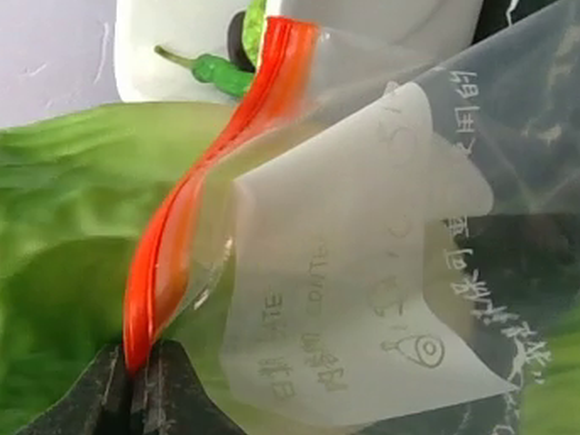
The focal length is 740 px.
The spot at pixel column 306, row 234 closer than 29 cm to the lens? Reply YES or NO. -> YES
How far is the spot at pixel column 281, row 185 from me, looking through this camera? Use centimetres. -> The depth is 15.9 cm.
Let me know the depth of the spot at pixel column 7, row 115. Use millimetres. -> Its depth is about 680 mm.
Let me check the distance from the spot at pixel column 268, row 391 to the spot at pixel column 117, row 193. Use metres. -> The distance is about 0.055 m.
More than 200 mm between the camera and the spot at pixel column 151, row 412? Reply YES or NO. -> NO
